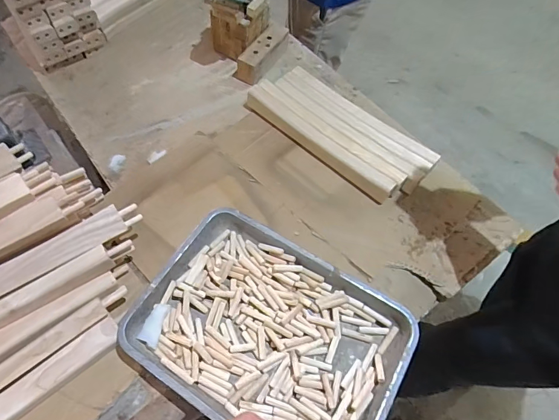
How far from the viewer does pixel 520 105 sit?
1915mm

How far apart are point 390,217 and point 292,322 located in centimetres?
28.9

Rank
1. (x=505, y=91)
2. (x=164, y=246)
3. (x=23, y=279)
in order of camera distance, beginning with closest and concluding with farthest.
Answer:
(x=23, y=279)
(x=164, y=246)
(x=505, y=91)

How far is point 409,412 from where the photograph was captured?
125.1 centimetres

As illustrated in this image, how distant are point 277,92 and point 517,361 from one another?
0.68 m

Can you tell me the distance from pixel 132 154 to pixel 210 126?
0.582 ft

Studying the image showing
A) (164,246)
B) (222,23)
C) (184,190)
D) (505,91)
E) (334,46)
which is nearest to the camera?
(164,246)

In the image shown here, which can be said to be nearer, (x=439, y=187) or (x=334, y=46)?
(x=439, y=187)

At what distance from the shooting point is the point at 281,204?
2.450 feet

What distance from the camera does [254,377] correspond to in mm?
573

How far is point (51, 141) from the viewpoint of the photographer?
0.77m

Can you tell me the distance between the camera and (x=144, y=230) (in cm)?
67.5

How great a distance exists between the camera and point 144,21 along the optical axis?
961 mm

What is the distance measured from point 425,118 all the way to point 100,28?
1427 millimetres

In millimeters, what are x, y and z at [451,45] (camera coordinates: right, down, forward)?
(895, -864, 2085)

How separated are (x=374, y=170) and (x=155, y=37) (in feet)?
2.15

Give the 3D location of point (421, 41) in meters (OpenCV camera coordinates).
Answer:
(0.779, -0.932, 2.185)

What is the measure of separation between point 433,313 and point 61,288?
1406 millimetres

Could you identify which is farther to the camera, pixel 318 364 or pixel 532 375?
pixel 532 375

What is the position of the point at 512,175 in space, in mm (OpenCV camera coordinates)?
(1053, -155, 1836)

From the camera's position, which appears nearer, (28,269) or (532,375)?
(28,269)

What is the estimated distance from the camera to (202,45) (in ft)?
3.10

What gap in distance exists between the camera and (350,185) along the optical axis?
76.0 cm
